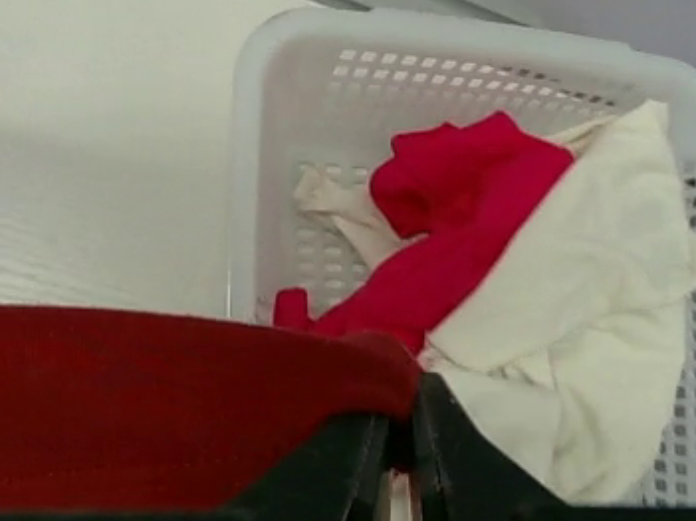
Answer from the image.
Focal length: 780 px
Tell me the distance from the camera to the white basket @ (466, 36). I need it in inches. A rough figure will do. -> 15 inches.
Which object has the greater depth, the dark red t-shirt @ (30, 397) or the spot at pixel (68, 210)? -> The spot at pixel (68, 210).
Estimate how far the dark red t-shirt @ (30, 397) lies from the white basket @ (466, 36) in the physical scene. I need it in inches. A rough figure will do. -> 12 inches.
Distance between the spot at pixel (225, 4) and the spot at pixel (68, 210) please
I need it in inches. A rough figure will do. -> 6 inches.
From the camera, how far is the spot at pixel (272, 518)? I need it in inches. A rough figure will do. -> 3 inches.
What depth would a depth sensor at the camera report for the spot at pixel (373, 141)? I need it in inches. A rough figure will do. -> 18 inches.
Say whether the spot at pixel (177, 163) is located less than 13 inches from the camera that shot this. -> Nope.
